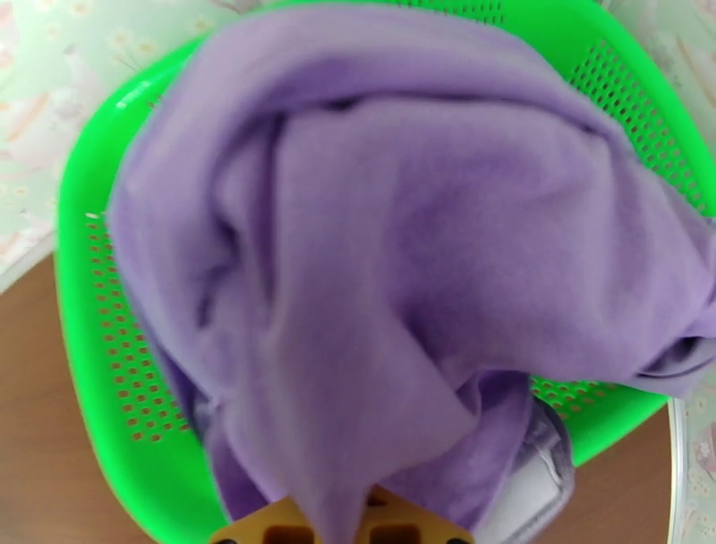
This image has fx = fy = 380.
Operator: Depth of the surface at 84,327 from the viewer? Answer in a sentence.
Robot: Along the camera's viewing axis, the surface at 84,327 is 151 millimeters out.
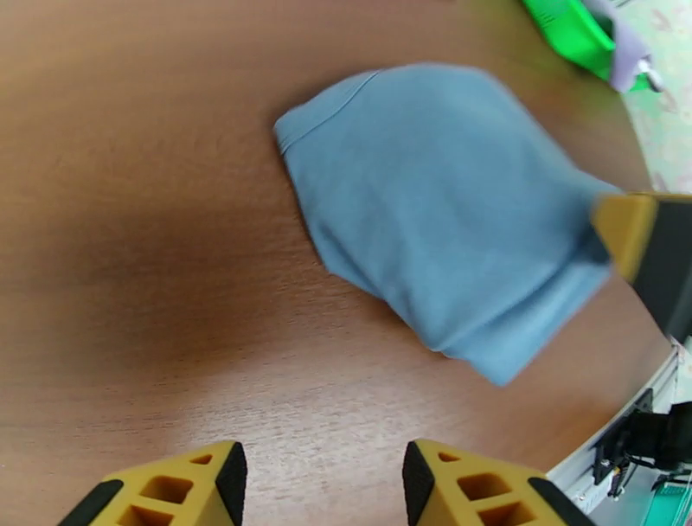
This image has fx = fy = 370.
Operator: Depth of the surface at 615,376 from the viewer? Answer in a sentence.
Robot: Along the camera's viewing axis, the surface at 615,376 is 310 millimeters out.
